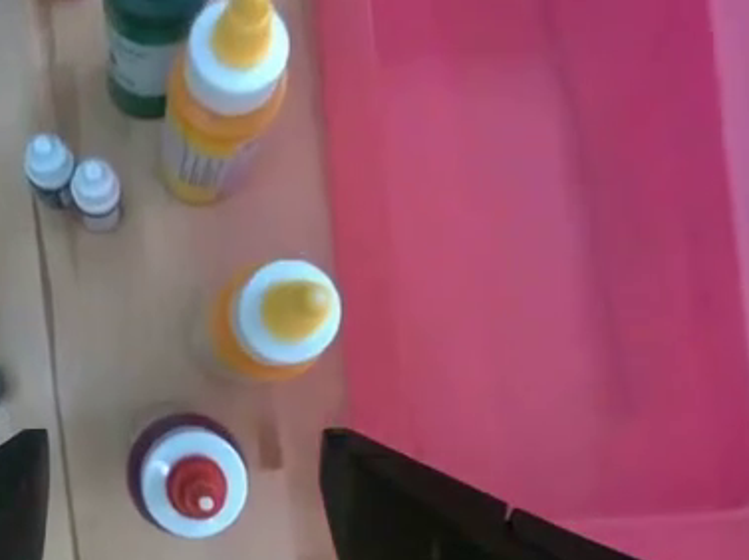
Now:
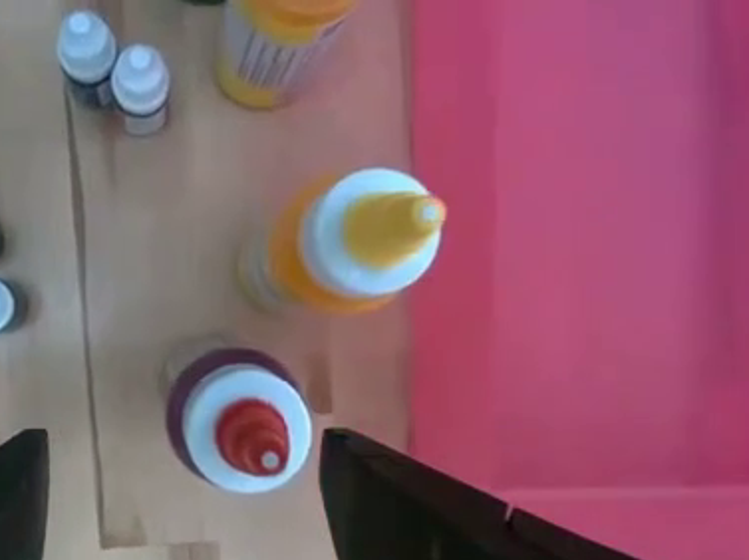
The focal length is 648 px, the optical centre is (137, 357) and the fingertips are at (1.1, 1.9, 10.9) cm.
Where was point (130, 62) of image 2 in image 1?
[85, 174]
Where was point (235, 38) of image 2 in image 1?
[172, 150]
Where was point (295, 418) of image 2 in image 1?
[233, 472]
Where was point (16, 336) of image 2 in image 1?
out of view
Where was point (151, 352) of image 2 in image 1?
[117, 421]
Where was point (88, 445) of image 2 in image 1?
[64, 510]
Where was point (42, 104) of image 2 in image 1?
[12, 208]
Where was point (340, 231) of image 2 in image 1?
[259, 312]
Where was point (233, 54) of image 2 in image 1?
[172, 162]
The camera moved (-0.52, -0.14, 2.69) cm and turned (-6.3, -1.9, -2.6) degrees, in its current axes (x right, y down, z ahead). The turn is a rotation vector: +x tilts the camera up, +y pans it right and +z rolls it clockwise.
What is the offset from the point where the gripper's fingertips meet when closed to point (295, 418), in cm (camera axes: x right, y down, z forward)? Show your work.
Match in image 1: (233, 472)
Lens distortion: small
With the camera's turn undone = (233, 472) rotated by (6.3, 1.9, 2.6) degrees = (250, 405)
Disparity in x = 250 - 295 = -45 px
Pixels from centre = 250 - 137 = 113 px
Depth = (focal length * move right - pixels from centre * move ahead) / disparity = (648 * (-0.52) - 113 * 2.69) / (-45) = (-336.96 - 303.97) / (-45) = -640.93 / (-45) = 14.2 cm
Right of the camera = (x - centre x) * depth / focal length = (295 - 137) * 14.2 / 648 = 3.5 cm
Down from the camera = (y - centre y) * depth / focal length = (418 - 357) * 14.2 / 648 = 1.3 cm
From the fingertips = (right, down, depth) - fingertips = (3.5, 1.3, 14.2) - (1.1, 1.9, 10.9) = (2.4, -0.6, 3.3) cm
Would the fingertips close on that exact spot? no
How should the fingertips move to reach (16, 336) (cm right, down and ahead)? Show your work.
Match in image 1: out of view, so can't triangulate
Depth ~ 23.4 cm
Right of the camera = (x - centre x) * depth / focal length = (16 - 137) * 23.4 / 648 = -4.4 cm
Down from the camera = (y - centre y) * depth / focal length = (336 - 357) * 23.4 / 648 = -0.8 cm
From the fingertips = (right, down, depth) - fingertips = (-4.4, -0.8, 23.4) - (1.1, 1.9, 10.9) = (-5.5, -2.7, 12.5) cm
Would the fingertips close on that exact spot? no
